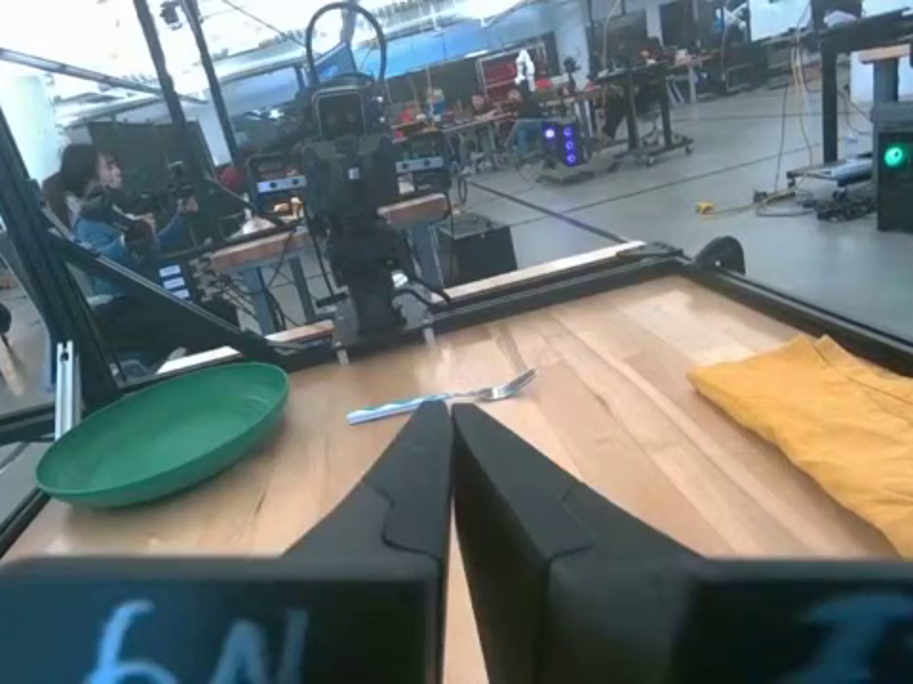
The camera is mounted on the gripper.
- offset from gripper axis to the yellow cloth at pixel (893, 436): 28.2 cm right, then 12.3 cm down.
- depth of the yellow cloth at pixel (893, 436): 35.8 cm.
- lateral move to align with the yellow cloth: 28.2 cm right.
